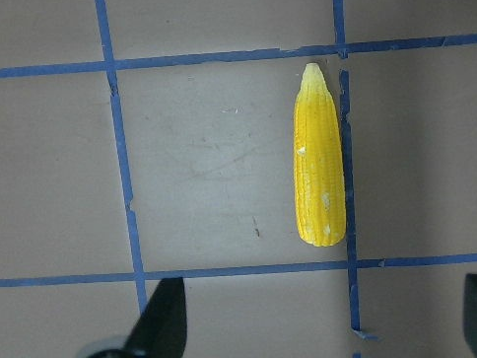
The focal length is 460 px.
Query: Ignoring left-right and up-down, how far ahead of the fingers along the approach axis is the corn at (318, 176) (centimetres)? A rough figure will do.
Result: 28 centimetres
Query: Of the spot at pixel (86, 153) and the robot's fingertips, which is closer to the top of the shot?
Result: the spot at pixel (86, 153)
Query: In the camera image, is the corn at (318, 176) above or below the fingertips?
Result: above
